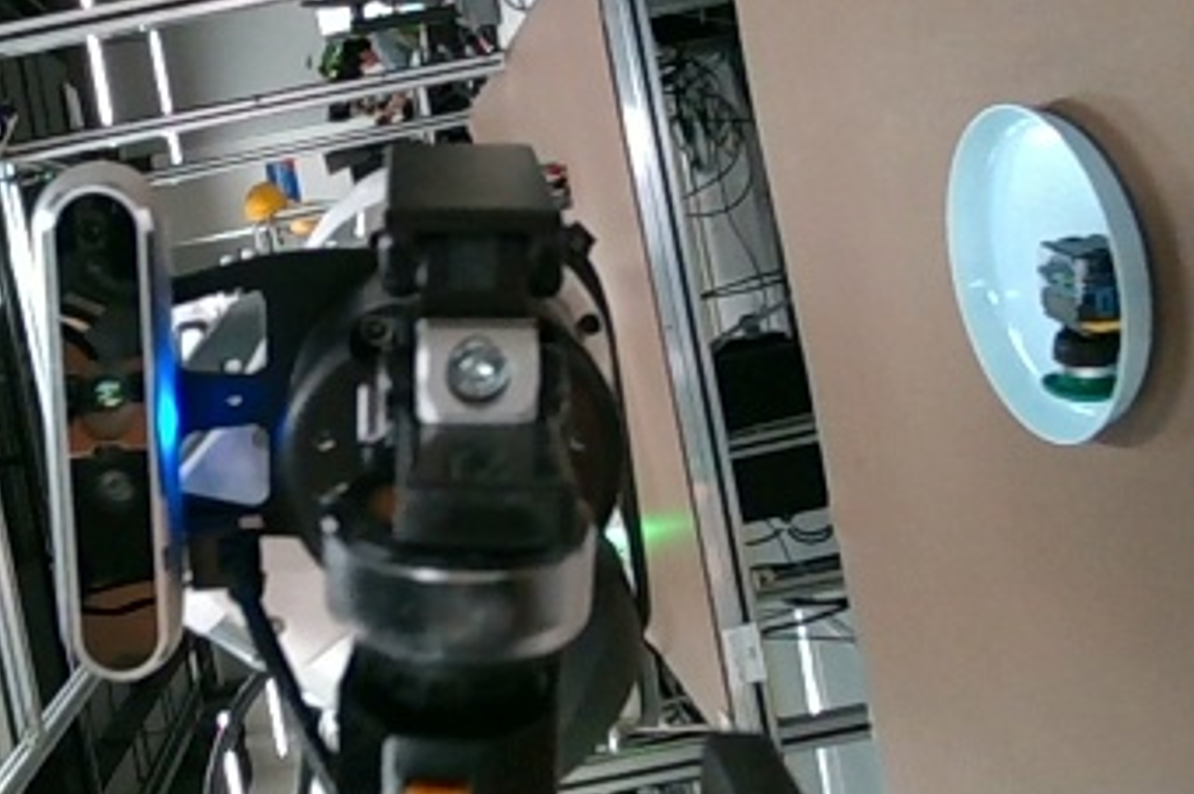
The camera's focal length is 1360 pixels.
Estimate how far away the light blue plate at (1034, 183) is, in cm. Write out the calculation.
Actual size ≈ 17.8 cm
Edges: (1023, 109), (1078, 443)
Size in pixels = sqrt((1078 - 1023)^2 + (443 - 109)^2) = 338 px
Depth = focal length * actual size / size in pixels = 1360 * 17.8 / 338 = 71.6 cm
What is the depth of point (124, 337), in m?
0.314
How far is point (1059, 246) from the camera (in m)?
0.680
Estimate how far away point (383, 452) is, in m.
0.306
